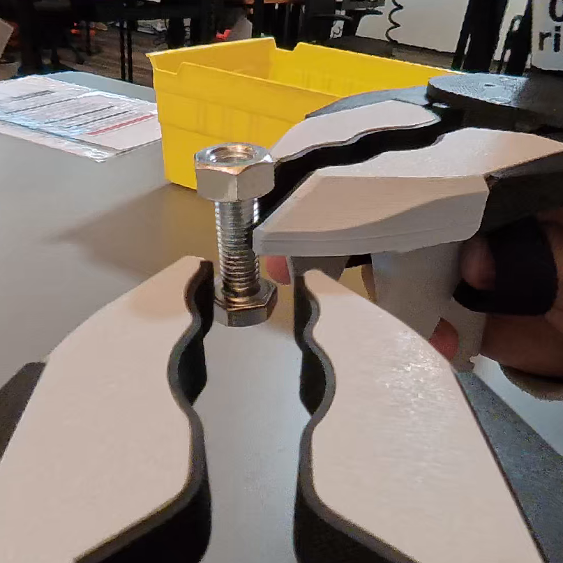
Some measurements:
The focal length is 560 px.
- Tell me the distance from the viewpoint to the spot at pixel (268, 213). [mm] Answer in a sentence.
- The spot at pixel (268, 213) sits 132 millimetres from the camera.
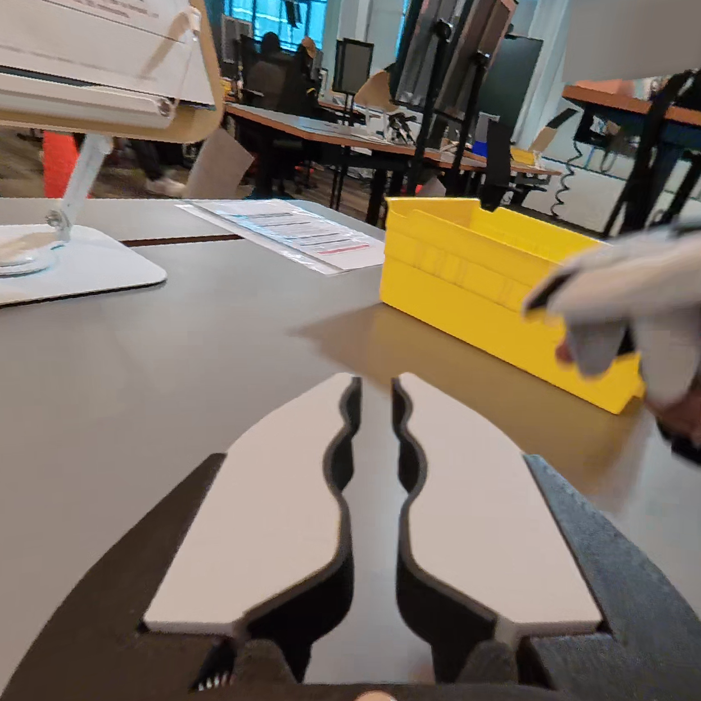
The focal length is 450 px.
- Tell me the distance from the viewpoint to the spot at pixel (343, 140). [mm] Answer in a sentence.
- The spot at pixel (343, 140) sits 2372 millimetres from the camera.
